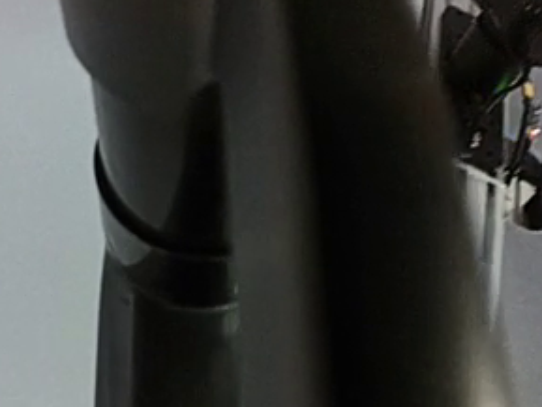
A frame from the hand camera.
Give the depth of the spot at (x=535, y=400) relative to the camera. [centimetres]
~43.8 centimetres
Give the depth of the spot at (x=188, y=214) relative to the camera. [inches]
~2.9 inches
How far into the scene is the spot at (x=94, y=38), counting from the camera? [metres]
~0.060 metres
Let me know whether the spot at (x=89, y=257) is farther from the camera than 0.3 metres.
yes
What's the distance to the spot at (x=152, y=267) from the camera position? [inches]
~3.2 inches
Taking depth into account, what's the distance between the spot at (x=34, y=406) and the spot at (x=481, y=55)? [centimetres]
~44.8 centimetres
